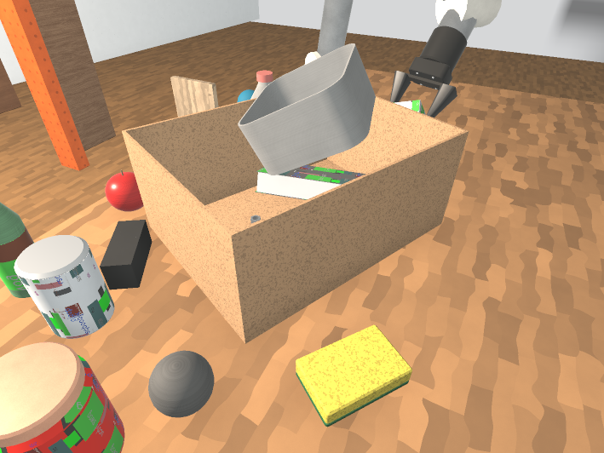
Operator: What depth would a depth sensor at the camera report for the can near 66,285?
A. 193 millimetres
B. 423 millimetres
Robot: B
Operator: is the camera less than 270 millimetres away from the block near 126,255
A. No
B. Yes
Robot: A
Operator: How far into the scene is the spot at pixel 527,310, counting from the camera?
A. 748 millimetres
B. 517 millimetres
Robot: B
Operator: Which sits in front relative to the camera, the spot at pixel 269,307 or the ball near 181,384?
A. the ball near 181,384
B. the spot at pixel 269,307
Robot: A
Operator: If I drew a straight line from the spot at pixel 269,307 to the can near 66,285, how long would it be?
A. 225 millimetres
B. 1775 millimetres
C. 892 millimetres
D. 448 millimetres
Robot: A
